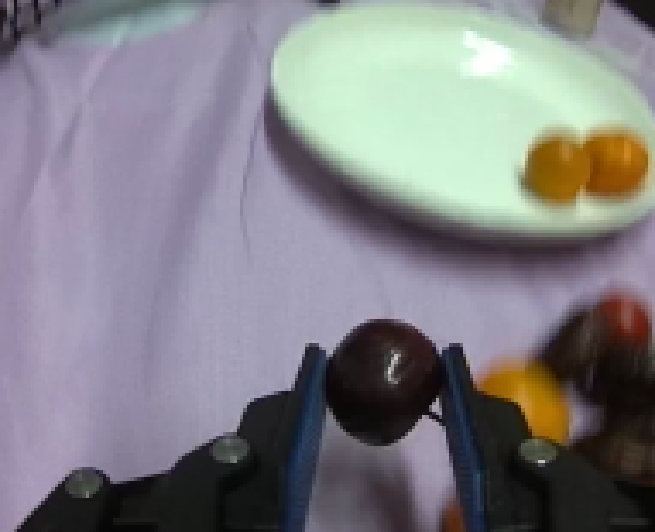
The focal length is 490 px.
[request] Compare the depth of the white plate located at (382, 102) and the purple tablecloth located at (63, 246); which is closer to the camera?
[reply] The purple tablecloth
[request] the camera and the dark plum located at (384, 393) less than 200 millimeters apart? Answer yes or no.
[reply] Yes
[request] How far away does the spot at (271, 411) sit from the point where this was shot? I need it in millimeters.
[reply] 101 millimeters
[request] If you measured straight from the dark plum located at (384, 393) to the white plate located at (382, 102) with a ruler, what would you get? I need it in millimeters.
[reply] 236 millimeters
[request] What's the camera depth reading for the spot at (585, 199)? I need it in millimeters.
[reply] 249 millimeters
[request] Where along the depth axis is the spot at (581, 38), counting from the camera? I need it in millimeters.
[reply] 443 millimeters
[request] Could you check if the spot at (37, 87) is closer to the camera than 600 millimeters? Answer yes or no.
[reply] Yes
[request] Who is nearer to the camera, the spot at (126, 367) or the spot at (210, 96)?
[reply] The spot at (126, 367)
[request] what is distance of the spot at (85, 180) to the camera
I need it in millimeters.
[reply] 247 millimeters
